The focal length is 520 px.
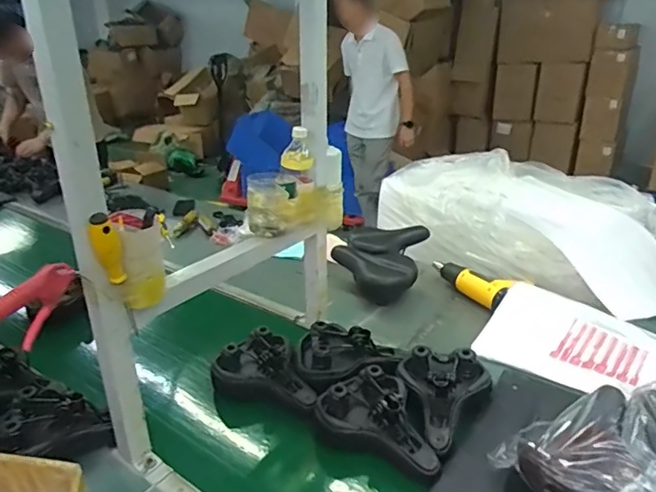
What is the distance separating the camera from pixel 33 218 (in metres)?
1.753

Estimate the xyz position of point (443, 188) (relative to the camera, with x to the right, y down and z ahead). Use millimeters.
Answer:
(378, -187, 1708)

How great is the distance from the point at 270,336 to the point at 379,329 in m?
0.307

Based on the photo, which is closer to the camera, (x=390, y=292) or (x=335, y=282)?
(x=390, y=292)

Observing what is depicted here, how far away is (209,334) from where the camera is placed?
1.560 meters

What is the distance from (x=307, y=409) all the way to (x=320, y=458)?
0.376ft

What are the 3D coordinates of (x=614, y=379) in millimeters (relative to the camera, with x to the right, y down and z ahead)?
(616, 286, 1126)

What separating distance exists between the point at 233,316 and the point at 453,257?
69.3cm

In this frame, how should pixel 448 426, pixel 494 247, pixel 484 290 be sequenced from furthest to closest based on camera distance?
pixel 494 247, pixel 484 290, pixel 448 426

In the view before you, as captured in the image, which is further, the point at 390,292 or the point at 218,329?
the point at 218,329

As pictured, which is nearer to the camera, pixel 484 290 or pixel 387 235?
pixel 484 290

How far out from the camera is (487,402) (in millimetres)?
992

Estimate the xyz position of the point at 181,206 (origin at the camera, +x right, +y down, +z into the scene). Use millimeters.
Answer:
(-540, -147, 1893)

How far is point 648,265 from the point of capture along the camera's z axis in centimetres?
131.0

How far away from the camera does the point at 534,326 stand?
1.249m

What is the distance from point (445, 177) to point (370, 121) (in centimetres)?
111.1

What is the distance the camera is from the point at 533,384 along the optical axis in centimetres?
107.7

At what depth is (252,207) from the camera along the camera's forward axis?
3.430ft

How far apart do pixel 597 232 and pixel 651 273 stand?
0.541ft

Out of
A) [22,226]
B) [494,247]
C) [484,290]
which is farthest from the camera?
[22,226]

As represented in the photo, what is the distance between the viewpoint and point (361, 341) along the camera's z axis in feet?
3.598

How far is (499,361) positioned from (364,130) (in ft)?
6.009

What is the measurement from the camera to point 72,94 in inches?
24.22
